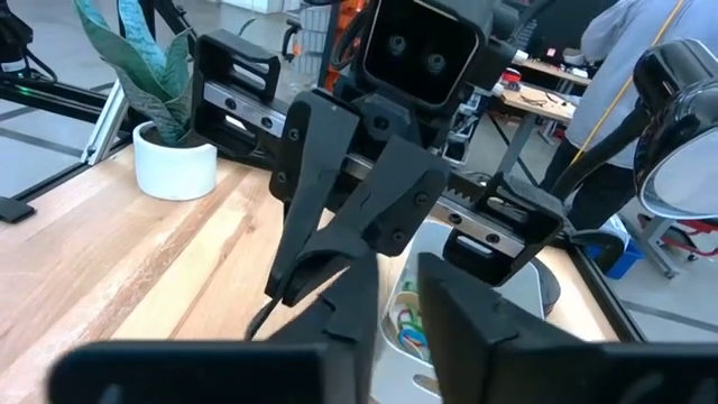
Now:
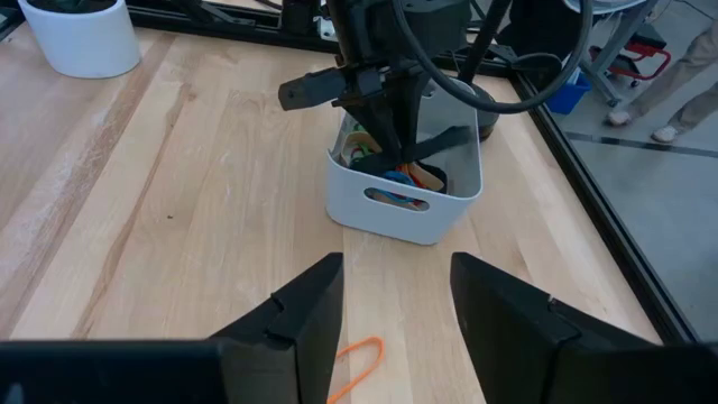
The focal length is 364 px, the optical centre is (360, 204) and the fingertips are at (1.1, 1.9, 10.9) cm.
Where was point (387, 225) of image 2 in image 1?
out of view
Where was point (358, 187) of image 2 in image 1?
[408, 373]
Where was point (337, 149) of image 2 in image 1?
[386, 307]
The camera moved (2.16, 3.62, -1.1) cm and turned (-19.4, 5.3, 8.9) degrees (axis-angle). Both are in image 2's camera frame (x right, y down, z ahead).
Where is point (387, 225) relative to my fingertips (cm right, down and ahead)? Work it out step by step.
Match in image 1: out of view, so can't triangulate
Depth by eye: about 34.1 cm
Right of the camera = (x - centre x) * depth / focal length = (387 - 360) * 34.1 / 364 = 2.5 cm
Down from the camera = (y - centre y) * depth / focal length = (225 - 204) * 34.1 / 364 = 2.0 cm
Offset = (right, down, depth) - fingertips = (2.5, 2.0, 34.1) - (1.1, 1.9, 10.9) = (1.4, 0.1, 23.2) cm
If I closed now, would that point be between the fingertips? no
